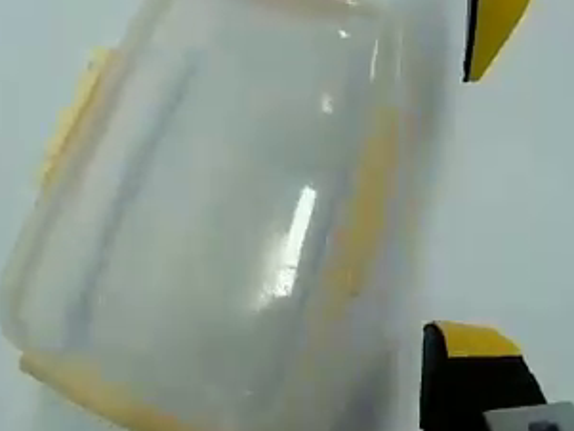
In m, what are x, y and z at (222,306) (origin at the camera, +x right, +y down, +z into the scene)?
(-0.029, 0.042, 0.182)

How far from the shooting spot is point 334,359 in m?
0.176

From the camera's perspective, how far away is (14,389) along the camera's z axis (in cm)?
16.6

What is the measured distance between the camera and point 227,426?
0.547ft

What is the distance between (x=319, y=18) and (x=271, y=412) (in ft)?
0.726

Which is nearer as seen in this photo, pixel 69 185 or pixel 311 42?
pixel 69 185

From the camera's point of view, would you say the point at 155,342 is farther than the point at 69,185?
No

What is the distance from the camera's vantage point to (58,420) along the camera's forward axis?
0.163 metres

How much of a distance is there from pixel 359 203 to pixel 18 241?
7.22 inches

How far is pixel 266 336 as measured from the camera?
179 millimetres

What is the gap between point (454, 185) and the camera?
200 millimetres

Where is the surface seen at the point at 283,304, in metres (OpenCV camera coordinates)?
(-0.001, 0.041, 0.183)

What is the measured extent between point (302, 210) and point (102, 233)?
0.101m

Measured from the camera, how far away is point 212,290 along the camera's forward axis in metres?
0.184

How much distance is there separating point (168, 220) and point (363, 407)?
0.131m

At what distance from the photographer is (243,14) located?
9.11 inches

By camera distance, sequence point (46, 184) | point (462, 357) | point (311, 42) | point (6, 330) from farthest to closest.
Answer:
point (311, 42)
point (46, 184)
point (6, 330)
point (462, 357)

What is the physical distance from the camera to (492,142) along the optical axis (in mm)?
207

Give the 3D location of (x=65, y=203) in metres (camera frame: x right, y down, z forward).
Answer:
(-0.118, -0.003, 0.195)

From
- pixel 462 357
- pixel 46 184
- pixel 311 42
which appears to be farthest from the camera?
pixel 311 42

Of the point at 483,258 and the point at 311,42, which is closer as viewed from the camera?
the point at 483,258

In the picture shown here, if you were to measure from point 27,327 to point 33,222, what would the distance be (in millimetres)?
59

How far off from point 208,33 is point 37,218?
0.151 metres
